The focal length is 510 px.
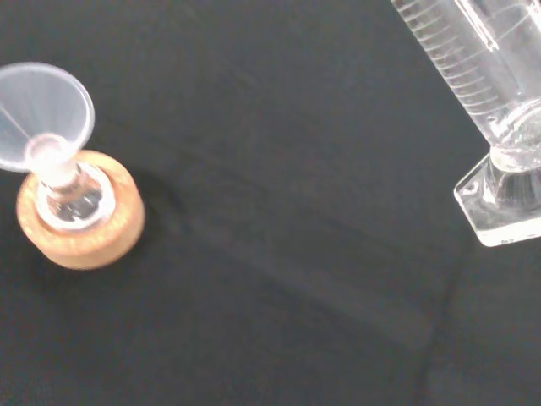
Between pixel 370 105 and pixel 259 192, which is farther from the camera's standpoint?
pixel 370 105

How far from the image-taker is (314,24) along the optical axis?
1.620 ft

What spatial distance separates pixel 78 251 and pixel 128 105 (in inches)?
5.74

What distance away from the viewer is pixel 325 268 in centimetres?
38.2

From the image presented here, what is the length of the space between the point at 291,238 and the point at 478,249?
5.64 inches

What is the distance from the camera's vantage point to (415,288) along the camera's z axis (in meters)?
0.38

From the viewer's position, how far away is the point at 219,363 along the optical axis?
1.138ft

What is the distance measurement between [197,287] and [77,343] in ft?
0.28

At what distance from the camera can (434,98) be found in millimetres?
463

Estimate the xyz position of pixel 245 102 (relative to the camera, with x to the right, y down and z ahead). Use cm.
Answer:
(-2.4, -8.8, 44.7)

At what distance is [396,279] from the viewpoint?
1.253ft

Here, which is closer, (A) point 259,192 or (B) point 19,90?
(B) point 19,90

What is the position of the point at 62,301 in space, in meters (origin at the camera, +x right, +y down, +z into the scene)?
(-0.145, 0.067, 0.359)

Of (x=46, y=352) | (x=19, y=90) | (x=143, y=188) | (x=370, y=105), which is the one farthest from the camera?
(x=370, y=105)

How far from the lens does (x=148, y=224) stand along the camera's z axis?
0.39 m

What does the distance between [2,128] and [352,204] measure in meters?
0.25

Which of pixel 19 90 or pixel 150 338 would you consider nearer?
pixel 19 90

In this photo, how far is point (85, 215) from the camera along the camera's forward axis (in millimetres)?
348

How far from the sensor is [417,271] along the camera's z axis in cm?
38.6

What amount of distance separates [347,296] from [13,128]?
0.791 ft

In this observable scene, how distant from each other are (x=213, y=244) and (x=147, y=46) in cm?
20.2

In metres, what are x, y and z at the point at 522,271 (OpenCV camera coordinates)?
(0.188, 0.051, 0.392)

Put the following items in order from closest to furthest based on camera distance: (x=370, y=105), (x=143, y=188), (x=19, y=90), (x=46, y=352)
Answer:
(x=19, y=90) → (x=46, y=352) → (x=143, y=188) → (x=370, y=105)
